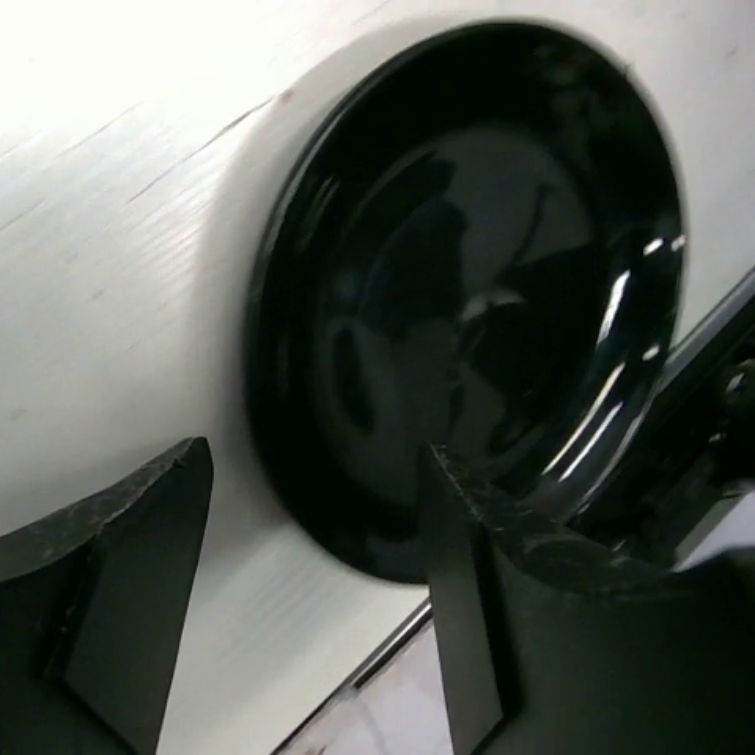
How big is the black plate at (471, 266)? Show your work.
Real span ≈ 15.3 cm
Edge pixels: (350, 563), (574, 40)
Span in the image = √((574 − 350)² + (563 − 40)²) = 569 px
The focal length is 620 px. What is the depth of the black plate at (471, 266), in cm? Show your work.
Depth = focal length × real span ÷ span in the image = 620 × 15.3 ÷ 569 = 16.7 cm
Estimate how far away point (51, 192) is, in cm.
12.1
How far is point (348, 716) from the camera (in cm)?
20.6
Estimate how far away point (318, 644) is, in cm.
19.1
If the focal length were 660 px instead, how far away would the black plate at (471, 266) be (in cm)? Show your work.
Depth = focal length × real span ÷ span in the image = 660 × 15.3 ÷ 569 = 17.7 cm
